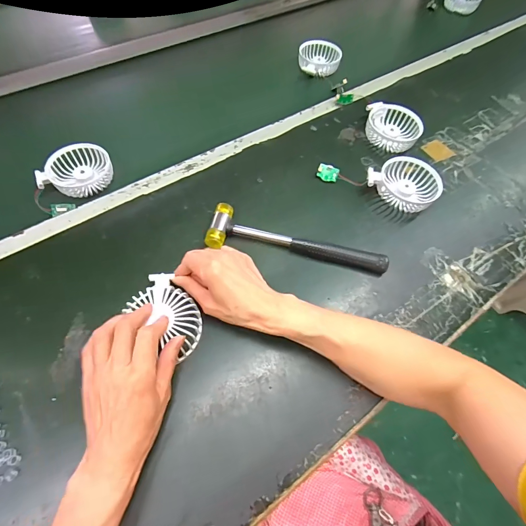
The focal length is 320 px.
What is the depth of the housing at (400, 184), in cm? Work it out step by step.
Opposite edges: (367, 184), (443, 184)
True size ~ 11.7 cm
Size in the image = 443 - 367 = 76 px
Distance = focal length * true size / size in the image = 320 * 11.7 / 76 = 49.3 cm
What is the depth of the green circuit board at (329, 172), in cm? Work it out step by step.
Opposite edges: (317, 169), (338, 176)
True size ~ 3.5 cm
Size in the image = sqrt((338 - 317)**2 + (176 - 169)**2) = 22 px
Distance = focal length * true size / size in the image = 320 * 3.5 / 22 = 50.9 cm
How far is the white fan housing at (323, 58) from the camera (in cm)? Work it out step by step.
Opposite edges: (298, 57), (342, 57)
True size ~ 9.5 cm
Size in the image = 342 - 298 = 44 px
Distance = focal length * true size / size in the image = 320 * 9.5 / 44 = 69.1 cm
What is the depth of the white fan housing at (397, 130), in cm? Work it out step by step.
Opposite edges: (365, 127), (423, 127)
True size ~ 10.2 cm
Size in the image = 423 - 365 = 58 px
Distance = focal length * true size / size in the image = 320 * 10.2 / 58 = 56.3 cm
